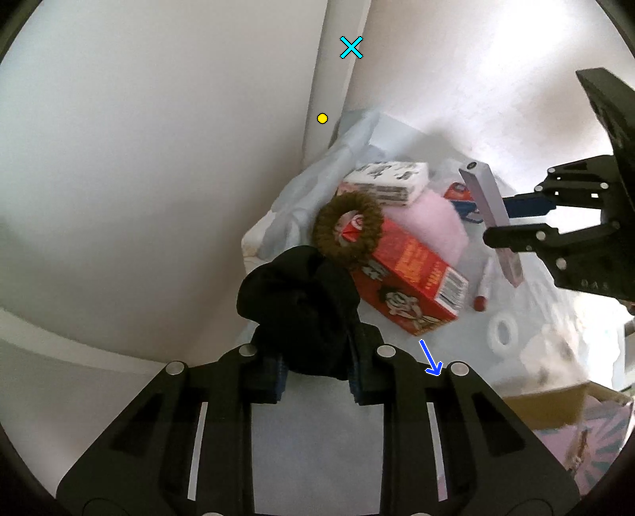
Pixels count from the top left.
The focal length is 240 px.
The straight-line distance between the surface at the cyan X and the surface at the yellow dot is 96 mm.
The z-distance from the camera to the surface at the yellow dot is 257 mm.
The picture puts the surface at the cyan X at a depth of 189 mm.
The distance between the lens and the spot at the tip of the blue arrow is 63 mm.
